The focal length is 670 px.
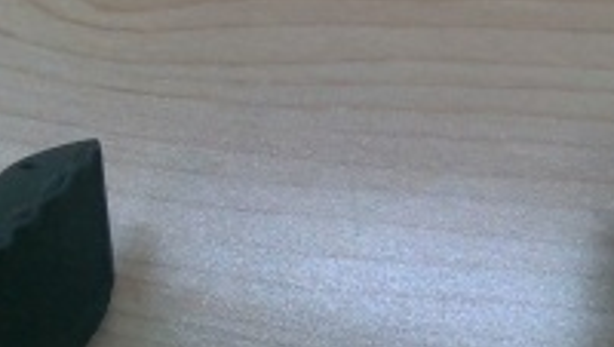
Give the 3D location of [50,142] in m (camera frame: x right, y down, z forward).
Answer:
(-0.044, -0.005, 0.116)

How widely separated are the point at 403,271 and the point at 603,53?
57 mm

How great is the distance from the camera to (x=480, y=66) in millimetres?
120

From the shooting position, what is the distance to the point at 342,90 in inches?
4.65

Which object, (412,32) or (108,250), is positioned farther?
(412,32)

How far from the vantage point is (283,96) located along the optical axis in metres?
0.12

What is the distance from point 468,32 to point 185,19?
5.3 cm

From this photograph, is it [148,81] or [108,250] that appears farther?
[148,81]

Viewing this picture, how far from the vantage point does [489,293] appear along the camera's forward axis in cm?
10.3

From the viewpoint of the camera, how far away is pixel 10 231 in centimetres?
6.8

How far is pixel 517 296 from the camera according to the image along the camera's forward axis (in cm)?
10.2

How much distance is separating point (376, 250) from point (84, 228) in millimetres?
45

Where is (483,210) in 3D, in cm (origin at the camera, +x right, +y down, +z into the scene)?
(2.9, 0.6, 10.8)

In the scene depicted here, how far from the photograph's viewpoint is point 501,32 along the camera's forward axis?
123 mm

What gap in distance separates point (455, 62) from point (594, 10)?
0.03 meters

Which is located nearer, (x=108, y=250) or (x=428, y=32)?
(x=108, y=250)

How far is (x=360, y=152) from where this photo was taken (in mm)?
113

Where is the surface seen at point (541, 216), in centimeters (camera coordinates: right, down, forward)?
(3.8, 0.7, 10.8)

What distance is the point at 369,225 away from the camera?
10.8 cm

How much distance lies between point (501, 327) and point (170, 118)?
64 mm
